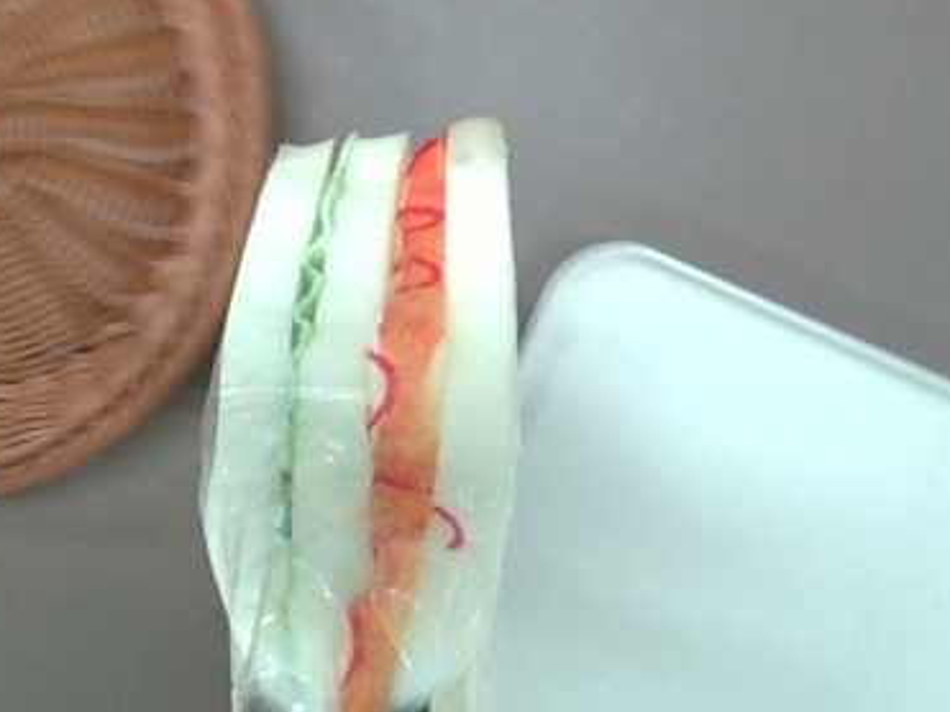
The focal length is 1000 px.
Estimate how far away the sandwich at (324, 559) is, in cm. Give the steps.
True span ~ 4.2 cm
Edges: (211, 559), (500, 559)
Span in the image = 500 - 211 = 289 px
Depth = focal length * true span / span in the image = 1000 * 4.2 / 289 = 14.5 cm
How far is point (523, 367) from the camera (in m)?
0.419
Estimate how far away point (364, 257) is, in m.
0.174
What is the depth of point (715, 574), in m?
0.435
